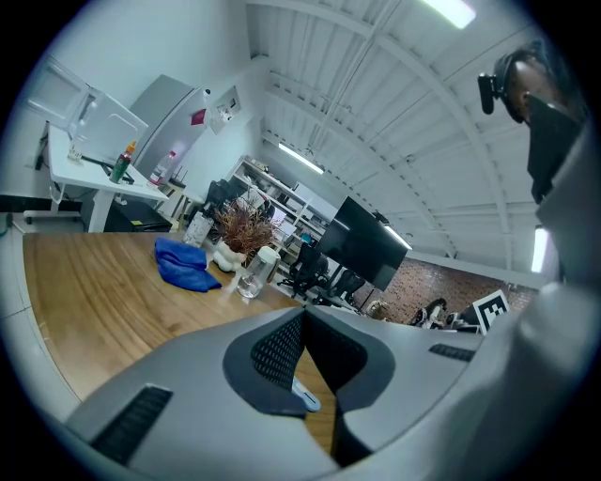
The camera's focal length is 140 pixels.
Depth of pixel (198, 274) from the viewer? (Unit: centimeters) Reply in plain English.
Measured from the camera, pixel (198, 274) is 30.3 cm away.

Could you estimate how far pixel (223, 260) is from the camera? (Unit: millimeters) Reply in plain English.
Relative to the camera, pixel (223, 260) sits at a depth of 445 mm.

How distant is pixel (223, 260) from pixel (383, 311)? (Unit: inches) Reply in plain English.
Measured point to point, pixel (383, 311) and pixel (223, 260) are 190.8 in apart.

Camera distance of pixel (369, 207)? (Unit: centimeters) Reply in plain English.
Along the camera's viewing axis, pixel (369, 207) is 377.2 cm out.

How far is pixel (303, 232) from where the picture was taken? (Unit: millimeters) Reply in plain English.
The estimated depth of pixel (303, 232) from the camera is 3746 mm.

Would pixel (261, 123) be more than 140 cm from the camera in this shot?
Yes.

